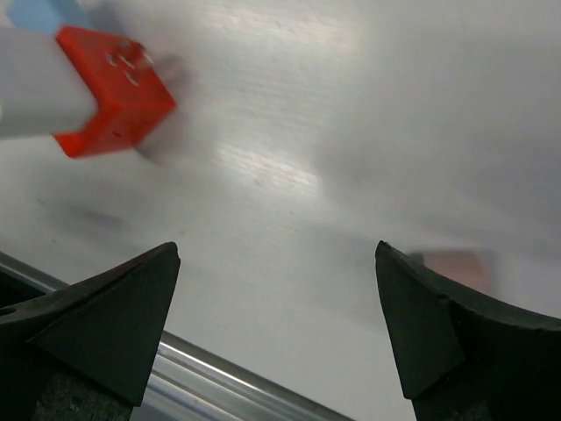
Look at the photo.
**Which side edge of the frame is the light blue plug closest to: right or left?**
Left

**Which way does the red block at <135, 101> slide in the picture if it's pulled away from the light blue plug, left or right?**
Right

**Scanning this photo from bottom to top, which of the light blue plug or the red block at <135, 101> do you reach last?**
The light blue plug

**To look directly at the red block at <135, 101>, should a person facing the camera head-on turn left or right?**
Right

